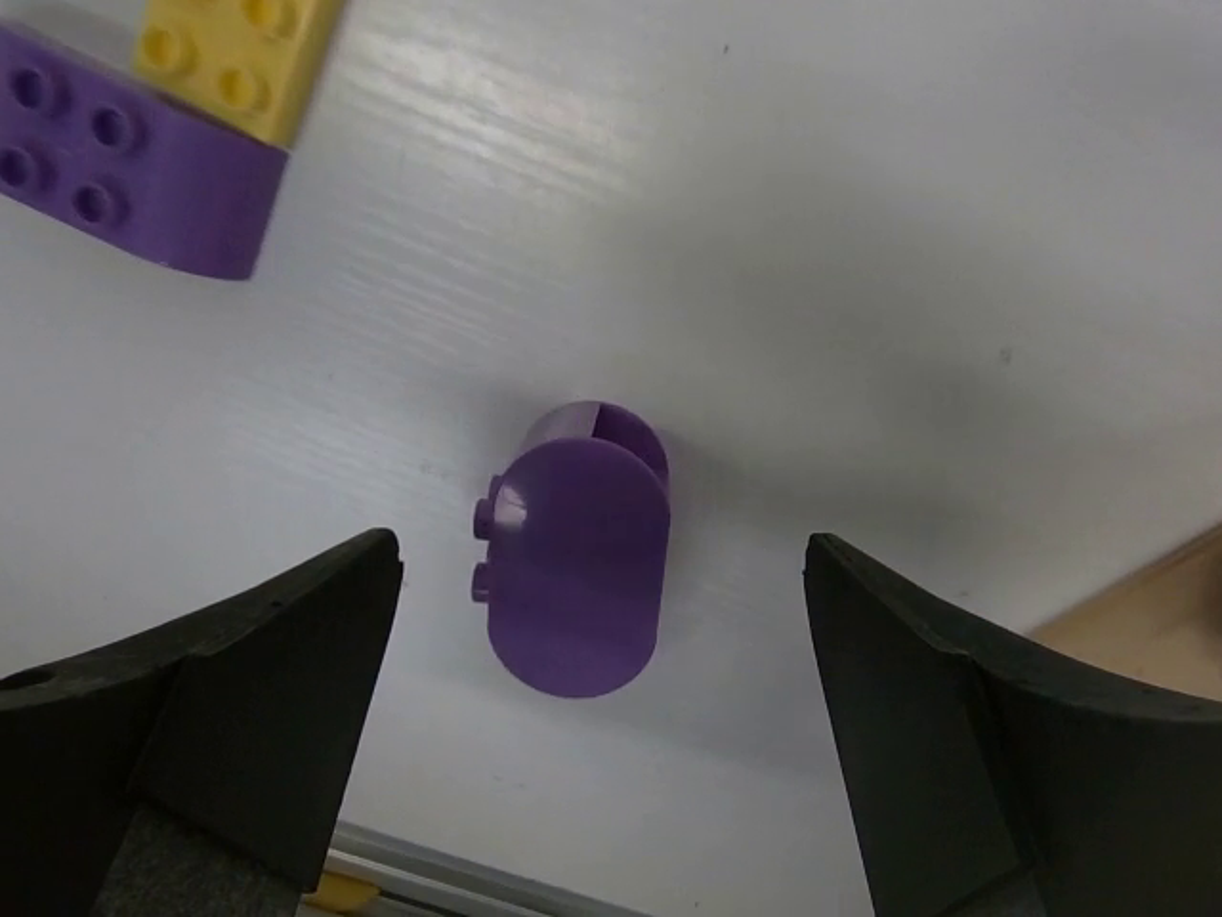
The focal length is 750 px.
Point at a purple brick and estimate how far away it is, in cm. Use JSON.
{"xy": [100, 153], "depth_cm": 15.1}
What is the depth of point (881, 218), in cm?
16.8
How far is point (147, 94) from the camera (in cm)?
14.9
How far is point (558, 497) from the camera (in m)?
0.15
